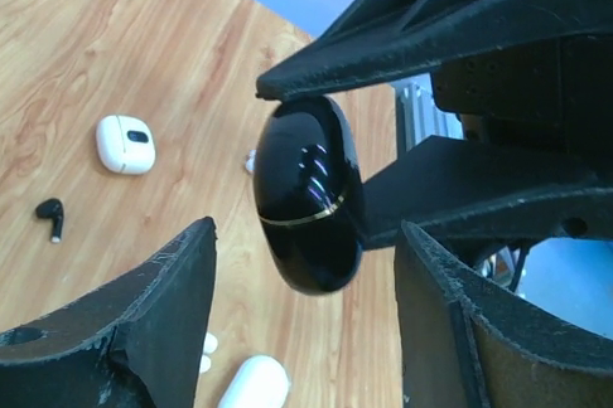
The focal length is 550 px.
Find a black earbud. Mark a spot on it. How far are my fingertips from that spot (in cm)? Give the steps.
Where the fingertips would meet: pixel (304, 229), depth ≈ 14.9 cm
Black earbud: pixel (305, 175), depth ≈ 12.1 cm
Forward = object depth - fingertip depth = 12.1 - 14.9 = -2.8 cm
Right of the fingertips ≈ 0.0 cm
Down from the fingertips ≈ -1.5 cm
Straight-line distance = sqrt(forward^2 + right^2 + down^2) = sqrt((-2.8)^2 + 0.0^2 + (-1.5)^2) = 3.2 cm
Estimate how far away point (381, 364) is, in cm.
48.6
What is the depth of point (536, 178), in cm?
16.7
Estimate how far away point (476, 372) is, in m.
0.08
